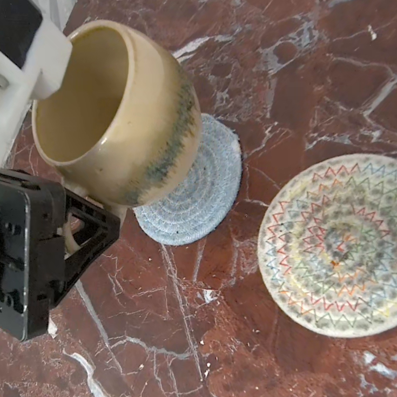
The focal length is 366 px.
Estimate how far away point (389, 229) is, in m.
0.210
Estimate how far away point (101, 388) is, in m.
0.317
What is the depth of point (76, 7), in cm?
49.1
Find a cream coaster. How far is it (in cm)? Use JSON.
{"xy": [351, 244], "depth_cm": 22.0}
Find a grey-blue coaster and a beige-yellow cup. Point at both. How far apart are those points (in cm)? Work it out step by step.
Grey-blue coaster: pixel (200, 196), depth ≈ 29.4 cm
Beige-yellow cup: pixel (125, 112), depth ≈ 19.0 cm
Difference in the image plane ≈ 5.9 cm
Depth difference = 29.4 - 19.0 = 10.4 cm
Distance = √(difference in the image plane² + depth difference²) = √(5.9² + 10.4²) = 12.0 cm
